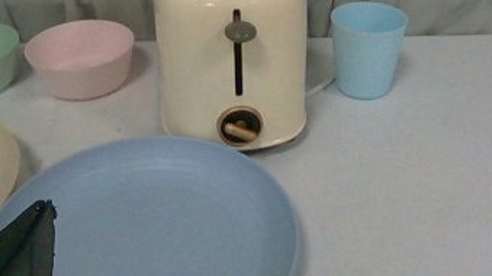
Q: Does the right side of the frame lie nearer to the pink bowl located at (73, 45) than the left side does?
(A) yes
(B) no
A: (B) no
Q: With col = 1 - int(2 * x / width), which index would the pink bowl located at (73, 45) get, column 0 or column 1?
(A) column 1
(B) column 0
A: (A) column 1
